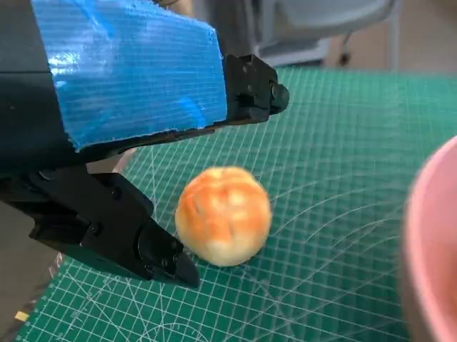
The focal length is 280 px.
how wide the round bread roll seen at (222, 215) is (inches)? About 3.0 inches, judging by the image.
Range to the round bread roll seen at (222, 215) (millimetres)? 193 millimetres, roughly.
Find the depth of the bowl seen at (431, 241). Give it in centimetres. 15.0 centimetres.
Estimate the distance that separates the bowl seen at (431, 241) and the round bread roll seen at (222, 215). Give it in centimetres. About 12.2 centimetres, straight-line.
